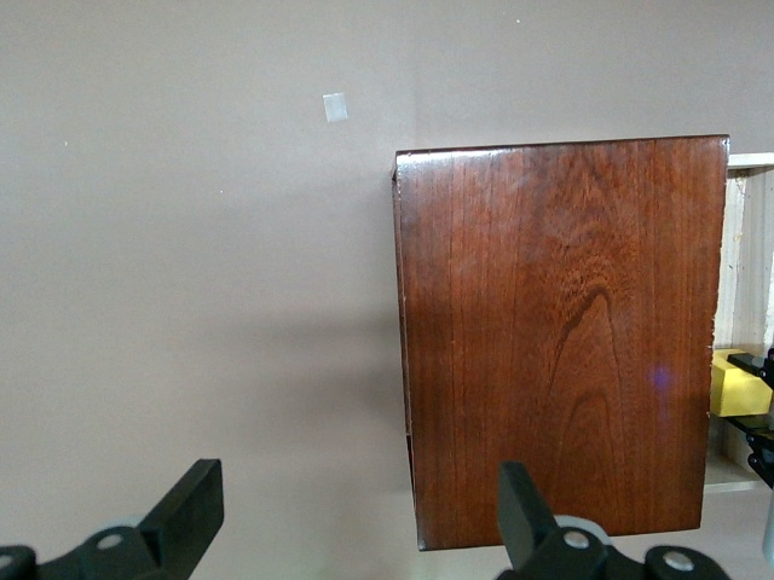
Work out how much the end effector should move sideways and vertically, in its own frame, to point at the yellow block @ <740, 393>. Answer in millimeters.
right by 312 mm; down by 43 mm
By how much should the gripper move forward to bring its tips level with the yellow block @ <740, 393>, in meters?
0.235 m
